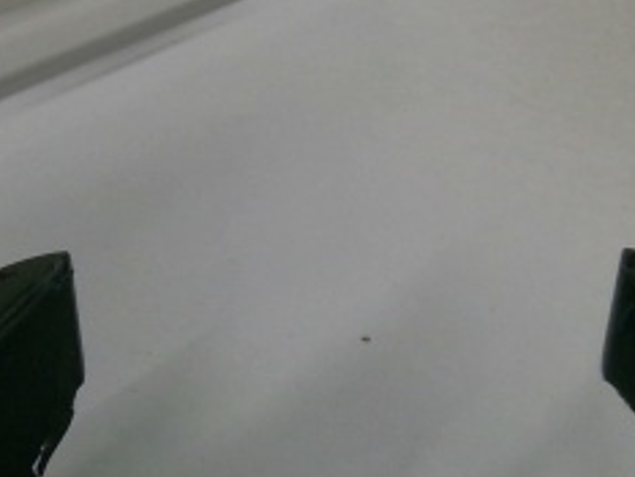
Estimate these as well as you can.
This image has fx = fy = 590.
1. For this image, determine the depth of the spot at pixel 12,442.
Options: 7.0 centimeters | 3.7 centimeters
7.0 centimeters
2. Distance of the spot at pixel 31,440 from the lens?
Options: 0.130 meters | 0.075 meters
0.075 meters
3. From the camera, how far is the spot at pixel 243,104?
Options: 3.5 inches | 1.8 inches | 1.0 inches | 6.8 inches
6.8 inches
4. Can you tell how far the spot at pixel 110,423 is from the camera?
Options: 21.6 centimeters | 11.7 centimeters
11.7 centimeters
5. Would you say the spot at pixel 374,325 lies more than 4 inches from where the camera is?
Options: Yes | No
Yes
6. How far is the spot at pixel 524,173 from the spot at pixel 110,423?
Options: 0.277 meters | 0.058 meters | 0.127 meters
0.127 meters
